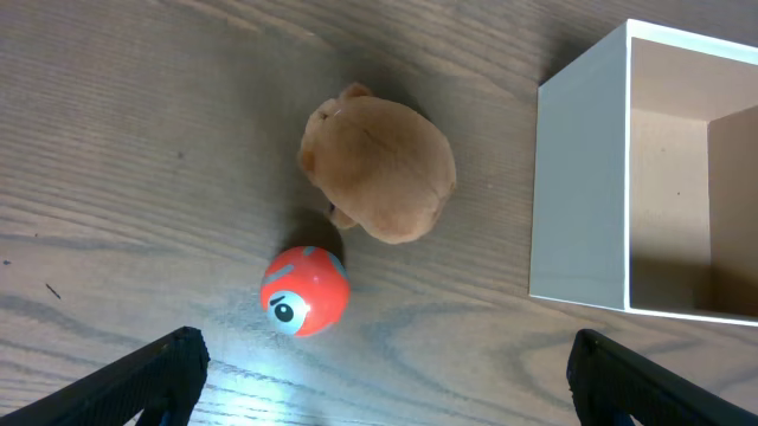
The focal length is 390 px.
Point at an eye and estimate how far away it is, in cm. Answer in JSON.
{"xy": [288, 307], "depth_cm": 23.1}
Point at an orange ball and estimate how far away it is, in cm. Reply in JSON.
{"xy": [306, 288], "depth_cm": 23.2}
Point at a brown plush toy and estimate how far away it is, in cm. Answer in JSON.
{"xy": [374, 157], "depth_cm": 23.0}
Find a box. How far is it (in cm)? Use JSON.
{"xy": [646, 230], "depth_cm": 34.5}
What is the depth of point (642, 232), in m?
0.344
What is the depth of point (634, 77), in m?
0.303
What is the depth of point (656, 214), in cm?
34.9
